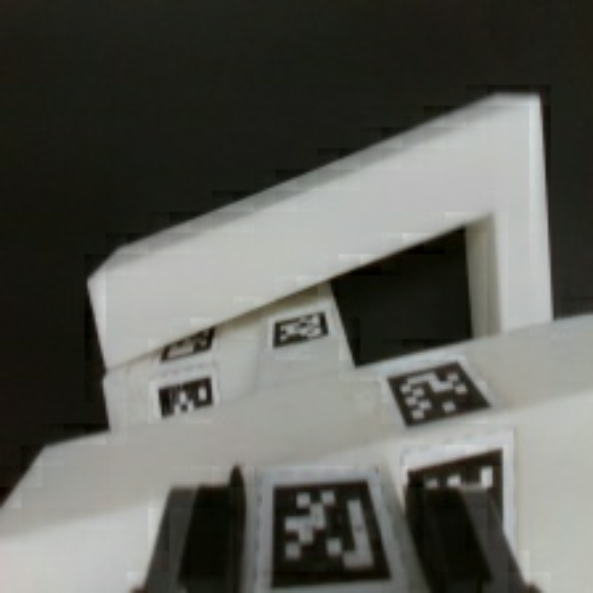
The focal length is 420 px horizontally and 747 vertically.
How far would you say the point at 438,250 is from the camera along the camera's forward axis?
180mm

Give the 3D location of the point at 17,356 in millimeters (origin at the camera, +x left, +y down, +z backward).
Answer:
(125, 16, -185)

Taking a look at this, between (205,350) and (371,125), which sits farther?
(371,125)

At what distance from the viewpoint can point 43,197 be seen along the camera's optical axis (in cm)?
17.5

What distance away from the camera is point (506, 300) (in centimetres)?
15.1

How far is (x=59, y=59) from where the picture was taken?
0.550 ft

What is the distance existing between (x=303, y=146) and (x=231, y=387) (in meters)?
0.068

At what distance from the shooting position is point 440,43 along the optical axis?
168 mm

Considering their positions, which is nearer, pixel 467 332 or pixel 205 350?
pixel 205 350

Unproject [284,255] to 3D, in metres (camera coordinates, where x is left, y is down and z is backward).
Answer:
(0.006, -0.007, -0.151)

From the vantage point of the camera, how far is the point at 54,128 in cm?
17.1

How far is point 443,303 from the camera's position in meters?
0.184

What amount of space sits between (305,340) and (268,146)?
0.064m

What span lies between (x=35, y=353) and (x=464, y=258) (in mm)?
188

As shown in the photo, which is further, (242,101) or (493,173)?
(242,101)

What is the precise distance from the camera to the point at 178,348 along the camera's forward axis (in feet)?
0.520

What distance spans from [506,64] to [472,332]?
0.063 metres

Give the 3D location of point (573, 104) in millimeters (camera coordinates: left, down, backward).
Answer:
(-112, -43, -173)

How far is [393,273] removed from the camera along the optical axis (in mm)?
182

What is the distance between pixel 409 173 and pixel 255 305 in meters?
0.061
